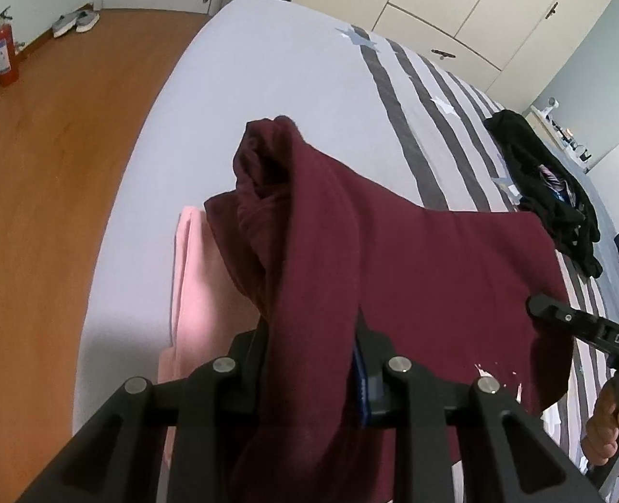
Input: Is the spot at 379,78 less than 100 centimeters out from the lens? Yes or no?
Output: yes
Input: What depth would a depth sensor at the camera report for the spot at 80,72, in cm? No need to be exact. Answer in a sentence.
Output: From the lens, the spot at 80,72 is about 81 centimeters away.
Input: depth of the spot at 250,109
(Unit: cm) No need to be exact. Answer in a sentence.
Output: The depth of the spot at 250,109 is 31 centimeters.
Input: At what distance from the camera does the spot at 152,115 appear, in cm? No need to be exact. Answer in a sentence.
Output: The range from the camera to the spot at 152,115 is 26 centimeters.
Input: is the spot at 62,157 closer than 30 centimeters to the camera
Yes or no?
Output: no
Input: Depth check: is the spot at 125,26 in front of the spot at 115,258 from the camera's point of view? Yes or no?
Output: no
